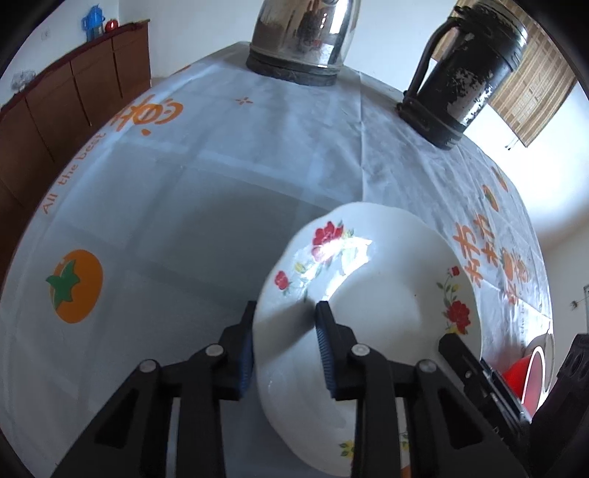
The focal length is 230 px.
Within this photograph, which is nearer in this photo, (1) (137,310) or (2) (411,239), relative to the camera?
(1) (137,310)

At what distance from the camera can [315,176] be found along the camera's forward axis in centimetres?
18.4

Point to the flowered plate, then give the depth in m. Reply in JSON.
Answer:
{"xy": [387, 302], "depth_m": 0.148}

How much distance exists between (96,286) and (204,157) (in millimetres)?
132

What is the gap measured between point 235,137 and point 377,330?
19.9cm

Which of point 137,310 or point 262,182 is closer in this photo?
point 137,310

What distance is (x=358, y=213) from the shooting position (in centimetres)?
13.8

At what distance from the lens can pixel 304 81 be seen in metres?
0.26

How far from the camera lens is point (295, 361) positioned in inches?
4.15

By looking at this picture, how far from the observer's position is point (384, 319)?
0.467 ft

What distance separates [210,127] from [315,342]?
0.676ft

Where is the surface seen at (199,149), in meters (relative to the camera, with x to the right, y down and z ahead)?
(-0.077, -0.089, 0.171)

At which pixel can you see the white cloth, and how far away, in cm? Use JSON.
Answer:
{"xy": [205, 191], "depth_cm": 15.4}

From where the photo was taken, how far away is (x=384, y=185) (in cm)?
20.2

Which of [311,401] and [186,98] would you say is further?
[186,98]

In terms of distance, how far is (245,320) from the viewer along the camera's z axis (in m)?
0.10

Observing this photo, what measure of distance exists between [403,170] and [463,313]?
0.17 meters

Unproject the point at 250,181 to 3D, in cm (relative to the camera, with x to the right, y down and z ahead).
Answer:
(-2.9, -5.4, 16.6)

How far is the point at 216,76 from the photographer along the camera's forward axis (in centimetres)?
23.8
